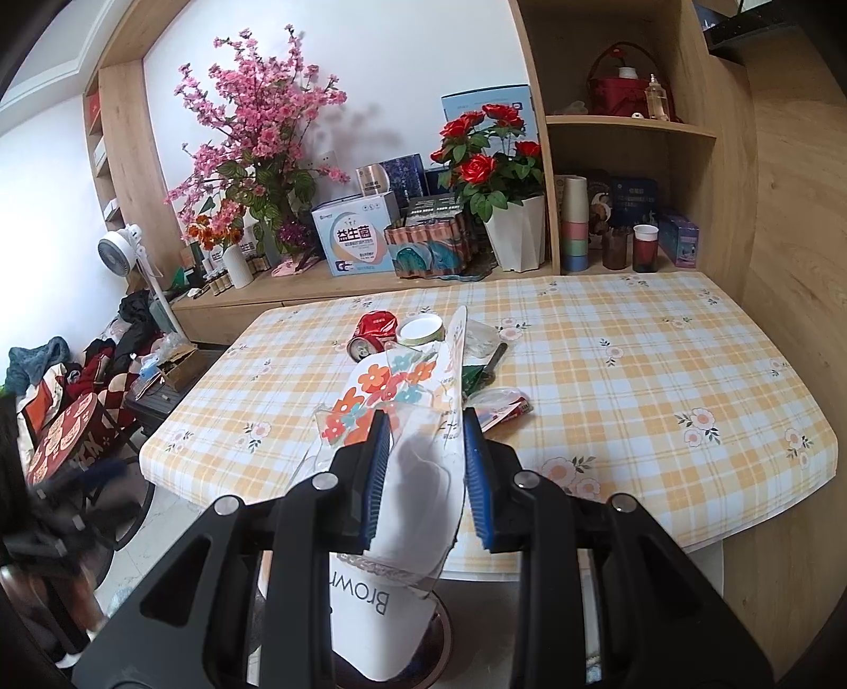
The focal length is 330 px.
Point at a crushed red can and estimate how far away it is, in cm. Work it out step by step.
Pixel: (377, 326)
Endpoints: (347, 344), (397, 322)
Size in the image = √((397 - 347)² + (344 - 322)²) = 55 px
Real size ≈ 9.2 cm
Depth = focal length × real size / size in the image = 330 × 9.2 / 55 = 55.2 cm
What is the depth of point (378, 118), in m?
0.969
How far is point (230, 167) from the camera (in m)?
0.943
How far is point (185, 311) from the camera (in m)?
1.429
